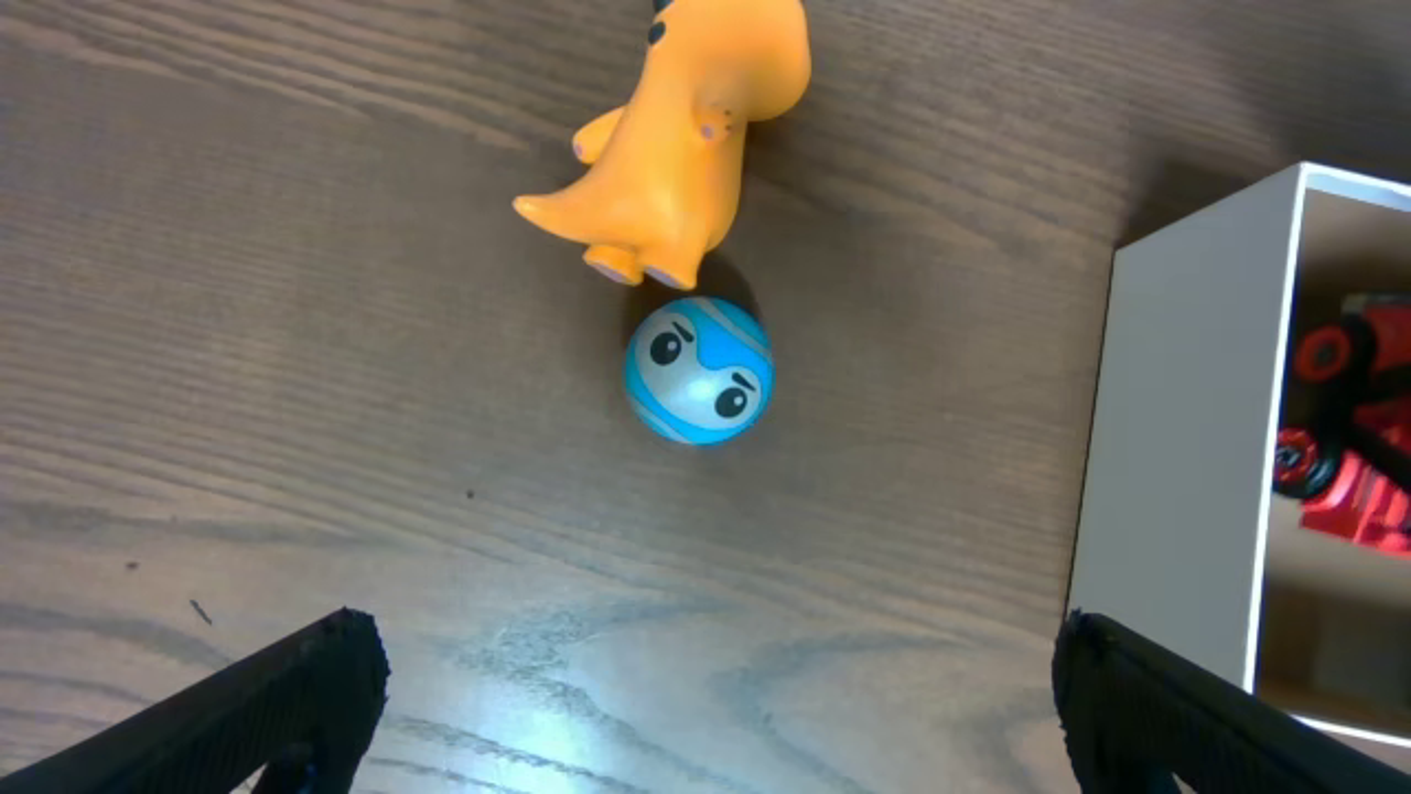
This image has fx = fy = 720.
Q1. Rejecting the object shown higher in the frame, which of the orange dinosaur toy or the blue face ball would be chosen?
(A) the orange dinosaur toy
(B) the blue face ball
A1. (B) the blue face ball

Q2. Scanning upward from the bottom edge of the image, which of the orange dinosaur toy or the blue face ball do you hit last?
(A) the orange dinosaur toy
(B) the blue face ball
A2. (A) the orange dinosaur toy

